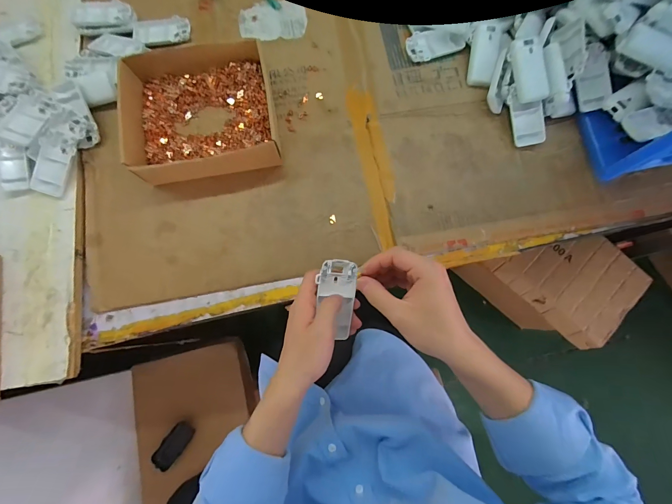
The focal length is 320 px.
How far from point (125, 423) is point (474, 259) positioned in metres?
0.838

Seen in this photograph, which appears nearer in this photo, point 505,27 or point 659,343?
point 505,27

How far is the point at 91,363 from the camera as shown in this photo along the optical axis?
701mm

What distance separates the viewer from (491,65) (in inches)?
19.47

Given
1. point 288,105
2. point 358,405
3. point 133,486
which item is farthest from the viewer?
point 133,486

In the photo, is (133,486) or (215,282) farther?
(133,486)

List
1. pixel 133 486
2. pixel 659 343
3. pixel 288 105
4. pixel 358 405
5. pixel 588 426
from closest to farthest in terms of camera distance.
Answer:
pixel 588 426
pixel 358 405
pixel 288 105
pixel 133 486
pixel 659 343

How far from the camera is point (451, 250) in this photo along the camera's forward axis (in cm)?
47.0

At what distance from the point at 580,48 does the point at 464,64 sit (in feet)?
0.498

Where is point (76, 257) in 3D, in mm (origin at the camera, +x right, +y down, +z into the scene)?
(-380, 8, 465)

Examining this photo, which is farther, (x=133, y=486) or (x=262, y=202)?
(x=133, y=486)

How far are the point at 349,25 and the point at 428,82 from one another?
16.7 centimetres

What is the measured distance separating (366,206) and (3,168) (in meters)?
0.544

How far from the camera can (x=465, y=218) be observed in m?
0.476

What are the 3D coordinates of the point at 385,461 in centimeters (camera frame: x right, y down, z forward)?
(6.5, 27.5, 41.8)

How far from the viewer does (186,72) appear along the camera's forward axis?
0.501 meters

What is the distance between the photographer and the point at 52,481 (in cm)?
55.7

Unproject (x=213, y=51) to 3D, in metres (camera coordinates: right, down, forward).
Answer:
(-0.184, -0.300, 0.477)

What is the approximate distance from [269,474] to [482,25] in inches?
26.51

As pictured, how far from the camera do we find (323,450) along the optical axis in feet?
1.352

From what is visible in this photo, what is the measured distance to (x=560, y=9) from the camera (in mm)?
474

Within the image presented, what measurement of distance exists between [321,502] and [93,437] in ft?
1.776

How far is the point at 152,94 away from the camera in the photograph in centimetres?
49.6
